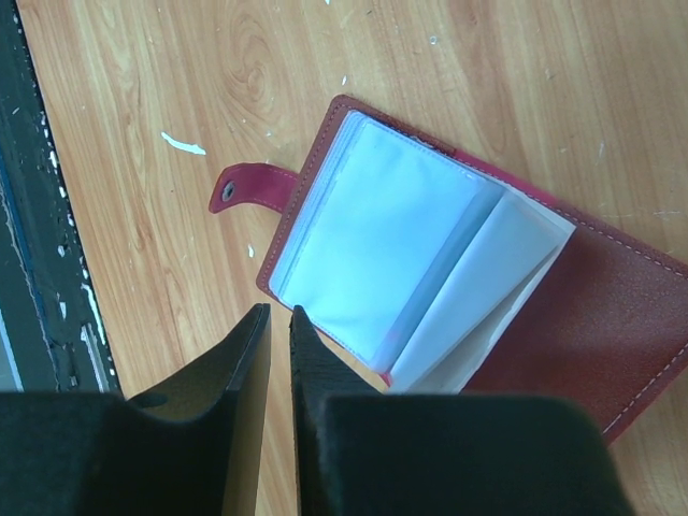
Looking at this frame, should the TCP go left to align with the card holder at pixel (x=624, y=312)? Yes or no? no
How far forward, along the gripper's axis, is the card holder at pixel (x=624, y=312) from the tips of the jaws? around 0.8 centimetres
